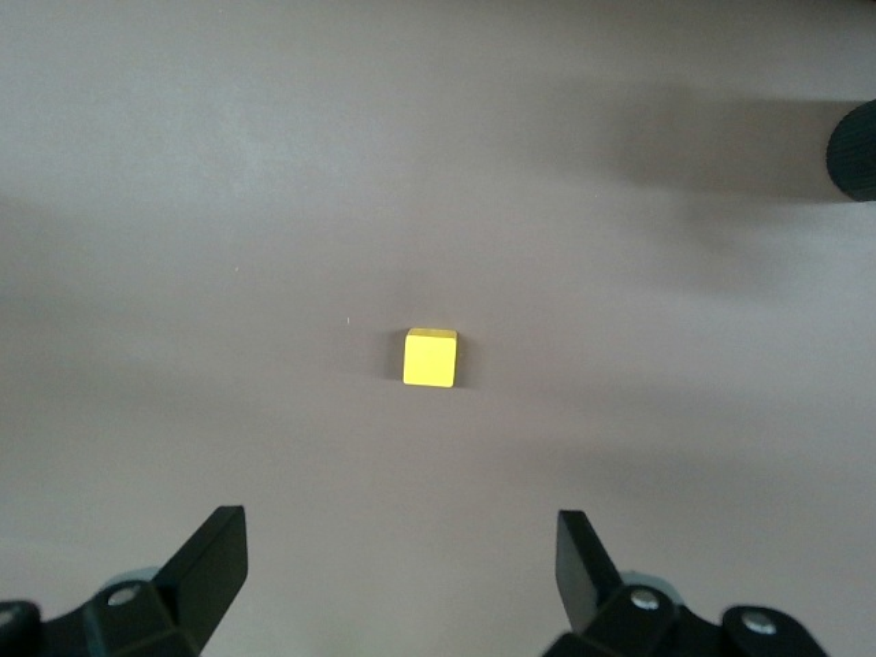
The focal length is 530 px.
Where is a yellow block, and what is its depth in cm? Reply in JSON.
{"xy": [430, 348], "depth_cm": 51.3}
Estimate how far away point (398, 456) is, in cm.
59.2
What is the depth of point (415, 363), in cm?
51.6
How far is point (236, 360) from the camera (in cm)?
58.1
